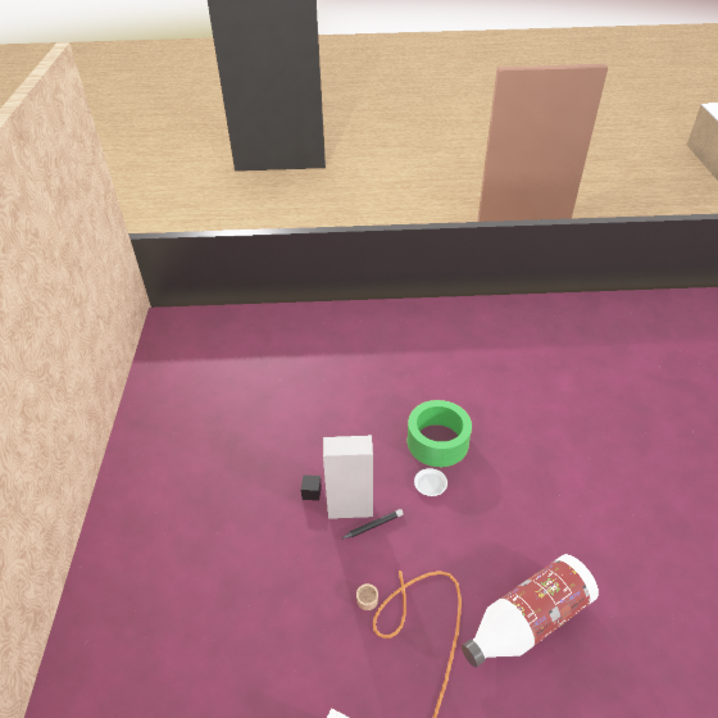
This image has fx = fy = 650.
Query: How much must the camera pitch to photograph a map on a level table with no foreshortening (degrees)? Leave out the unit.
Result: 46
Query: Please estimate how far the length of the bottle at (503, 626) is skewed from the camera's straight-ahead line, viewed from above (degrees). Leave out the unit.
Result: 58
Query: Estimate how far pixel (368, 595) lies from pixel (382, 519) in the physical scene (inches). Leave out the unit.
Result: 5
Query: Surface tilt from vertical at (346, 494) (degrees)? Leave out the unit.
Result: 0
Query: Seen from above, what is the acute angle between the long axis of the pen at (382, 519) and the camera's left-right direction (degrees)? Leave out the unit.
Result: 26
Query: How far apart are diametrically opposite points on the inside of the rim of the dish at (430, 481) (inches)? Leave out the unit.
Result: 2
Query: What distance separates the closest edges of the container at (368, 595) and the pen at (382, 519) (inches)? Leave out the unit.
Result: 3
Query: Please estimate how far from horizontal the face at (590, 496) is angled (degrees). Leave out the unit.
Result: 0
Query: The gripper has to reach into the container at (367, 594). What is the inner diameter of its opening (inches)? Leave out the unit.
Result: 1
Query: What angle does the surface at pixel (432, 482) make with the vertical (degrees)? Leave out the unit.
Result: 89
